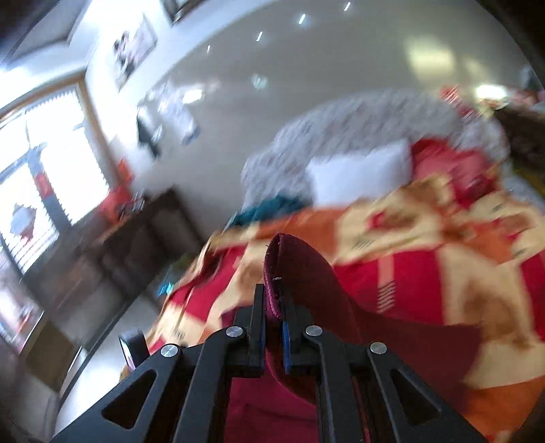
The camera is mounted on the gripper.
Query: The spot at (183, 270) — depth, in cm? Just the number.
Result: 190.0
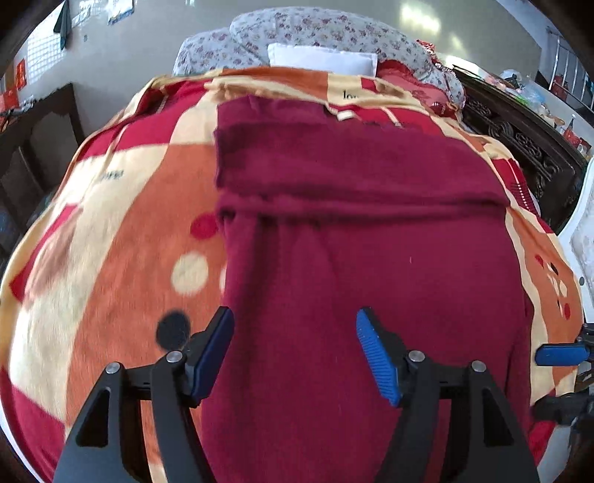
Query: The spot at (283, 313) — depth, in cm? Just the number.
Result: 15.3
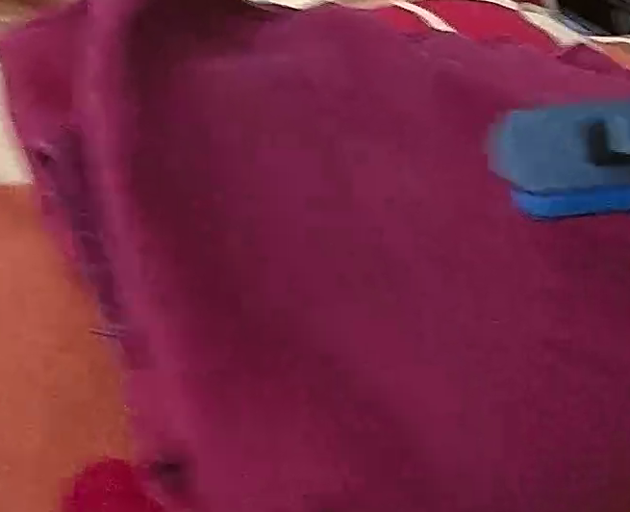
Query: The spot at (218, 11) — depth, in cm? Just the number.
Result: 20.9
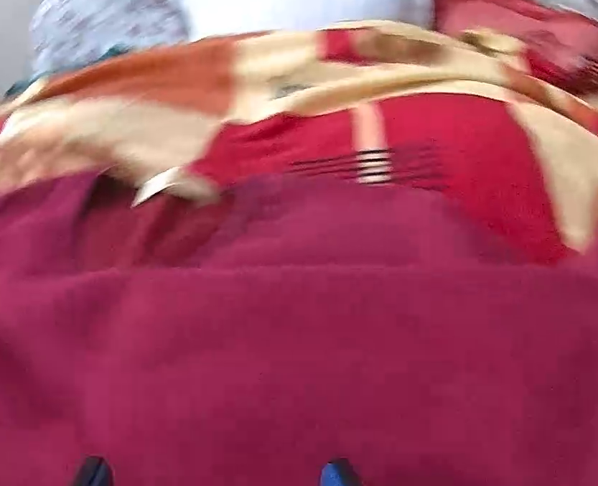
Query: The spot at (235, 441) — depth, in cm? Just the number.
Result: 13.6
